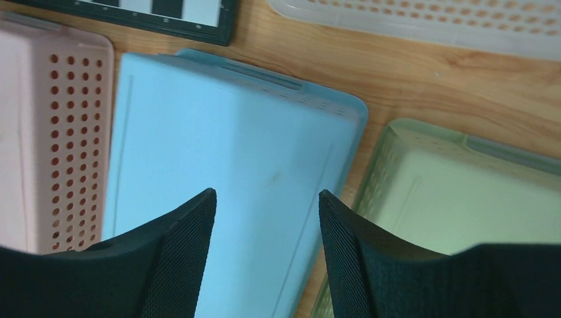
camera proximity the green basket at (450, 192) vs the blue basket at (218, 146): the green basket
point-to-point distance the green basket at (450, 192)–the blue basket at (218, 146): 6.4 inches
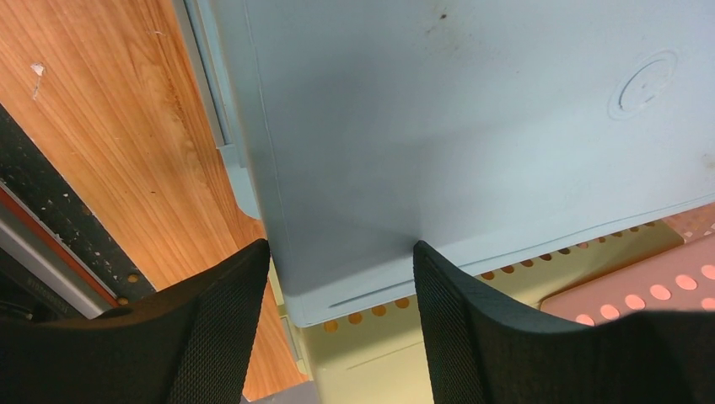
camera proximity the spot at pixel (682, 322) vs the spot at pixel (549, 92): the spot at pixel (682, 322)
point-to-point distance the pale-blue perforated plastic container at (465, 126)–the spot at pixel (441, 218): 1.5 inches
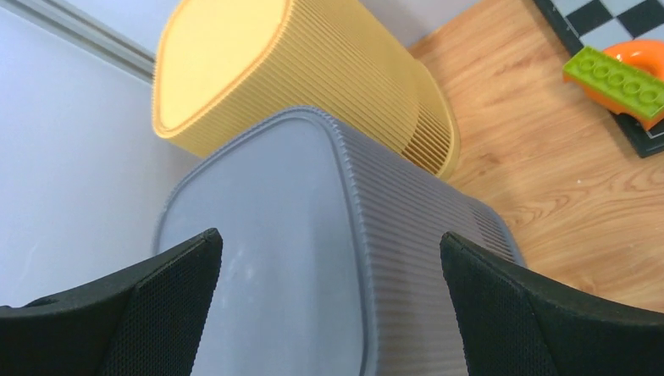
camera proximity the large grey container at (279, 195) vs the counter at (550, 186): the large grey container
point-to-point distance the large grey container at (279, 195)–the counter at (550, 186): 13.0 inches
